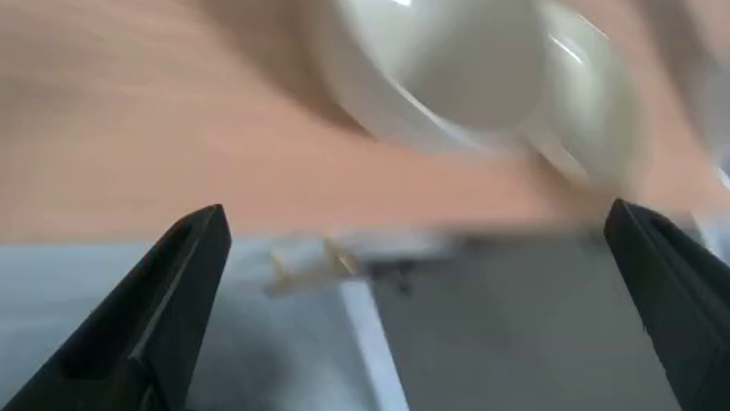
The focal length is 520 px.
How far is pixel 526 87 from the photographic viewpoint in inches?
11.14

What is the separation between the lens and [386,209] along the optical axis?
0.28 metres

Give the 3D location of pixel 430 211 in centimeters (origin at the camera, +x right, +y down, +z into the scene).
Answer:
(3.8, 0.4, 29.7)

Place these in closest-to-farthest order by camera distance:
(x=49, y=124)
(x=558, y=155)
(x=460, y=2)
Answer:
(x=49, y=124) → (x=460, y=2) → (x=558, y=155)

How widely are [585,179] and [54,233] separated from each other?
363 millimetres

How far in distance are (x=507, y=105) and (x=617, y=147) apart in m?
0.23

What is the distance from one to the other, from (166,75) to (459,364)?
774mm

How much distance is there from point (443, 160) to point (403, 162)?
3.2cm

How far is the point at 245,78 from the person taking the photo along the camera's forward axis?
257 millimetres

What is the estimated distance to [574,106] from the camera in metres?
0.44

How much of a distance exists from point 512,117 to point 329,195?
0.343 feet

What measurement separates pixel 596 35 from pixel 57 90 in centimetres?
40.5

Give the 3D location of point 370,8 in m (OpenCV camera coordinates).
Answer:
(0.004, -0.114, 0.305)

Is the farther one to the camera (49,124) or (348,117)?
(348,117)

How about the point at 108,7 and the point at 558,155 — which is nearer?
the point at 108,7

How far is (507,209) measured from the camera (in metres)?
0.34

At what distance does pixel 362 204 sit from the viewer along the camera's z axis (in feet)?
0.89

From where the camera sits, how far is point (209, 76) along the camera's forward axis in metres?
0.24

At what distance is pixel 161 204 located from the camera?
212 millimetres

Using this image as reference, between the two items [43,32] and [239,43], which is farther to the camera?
[239,43]

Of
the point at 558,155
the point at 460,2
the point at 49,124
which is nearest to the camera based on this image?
the point at 49,124

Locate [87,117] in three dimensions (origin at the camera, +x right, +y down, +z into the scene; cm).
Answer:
(-11.0, -3.4, 20.8)

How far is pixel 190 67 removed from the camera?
24.2 centimetres
